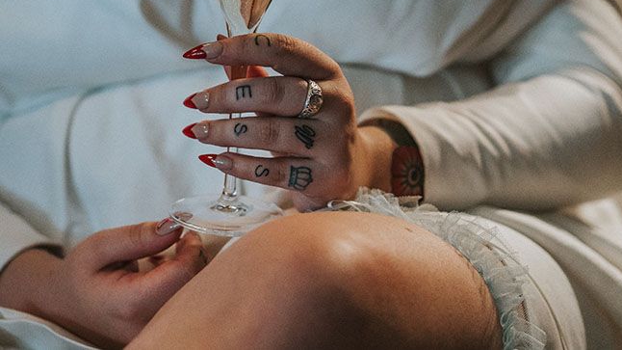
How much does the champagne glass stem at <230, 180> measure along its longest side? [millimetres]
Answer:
105 mm
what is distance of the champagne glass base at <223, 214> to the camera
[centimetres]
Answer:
82.2 cm
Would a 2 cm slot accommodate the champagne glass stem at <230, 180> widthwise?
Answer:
yep
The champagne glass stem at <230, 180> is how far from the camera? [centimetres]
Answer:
85.3 cm
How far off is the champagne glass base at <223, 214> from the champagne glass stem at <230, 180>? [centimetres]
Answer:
3.4 cm
